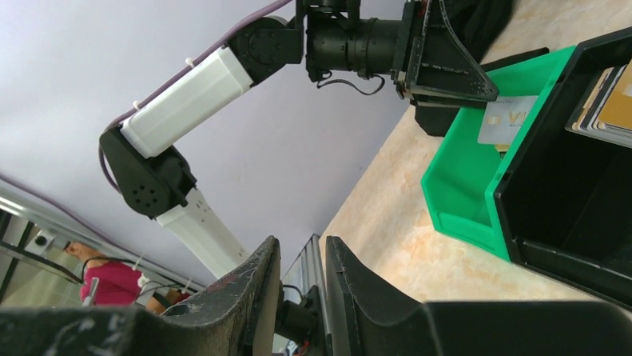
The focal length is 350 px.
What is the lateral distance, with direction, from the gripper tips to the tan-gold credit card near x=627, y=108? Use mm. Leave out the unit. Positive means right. 212
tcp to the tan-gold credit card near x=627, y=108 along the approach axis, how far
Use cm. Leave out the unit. 10.8
